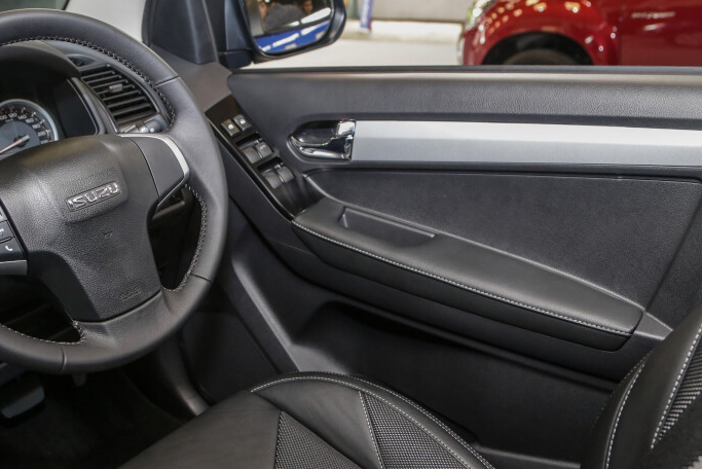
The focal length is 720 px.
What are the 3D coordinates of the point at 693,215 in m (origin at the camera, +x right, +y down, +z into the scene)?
(0.54, -0.03, 1.17)

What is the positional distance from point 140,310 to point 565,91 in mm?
790

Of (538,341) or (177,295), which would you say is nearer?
(177,295)

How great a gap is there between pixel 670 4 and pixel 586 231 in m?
1.99

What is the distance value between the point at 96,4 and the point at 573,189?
3.30ft

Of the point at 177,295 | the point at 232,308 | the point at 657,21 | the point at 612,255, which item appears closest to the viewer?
the point at 177,295

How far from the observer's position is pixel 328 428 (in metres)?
1.04

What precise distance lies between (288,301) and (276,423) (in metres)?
0.51

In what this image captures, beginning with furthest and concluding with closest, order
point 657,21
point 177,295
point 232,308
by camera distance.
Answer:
point 657,21 → point 232,308 → point 177,295

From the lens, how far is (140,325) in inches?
37.9

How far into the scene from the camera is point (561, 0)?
3129 millimetres

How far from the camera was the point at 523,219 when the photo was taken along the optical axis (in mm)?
1312

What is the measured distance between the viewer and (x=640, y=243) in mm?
1216

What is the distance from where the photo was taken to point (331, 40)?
1738 mm

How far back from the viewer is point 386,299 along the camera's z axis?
139cm

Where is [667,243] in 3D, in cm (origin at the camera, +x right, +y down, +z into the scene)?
(51, 1, 119)

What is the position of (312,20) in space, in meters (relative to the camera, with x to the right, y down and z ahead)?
(-0.09, -0.50, 1.68)

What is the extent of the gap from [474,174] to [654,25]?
1908mm

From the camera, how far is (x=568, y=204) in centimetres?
126

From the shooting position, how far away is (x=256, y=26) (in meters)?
1.59

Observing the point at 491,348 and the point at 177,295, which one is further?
the point at 491,348

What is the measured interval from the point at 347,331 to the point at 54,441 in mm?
719
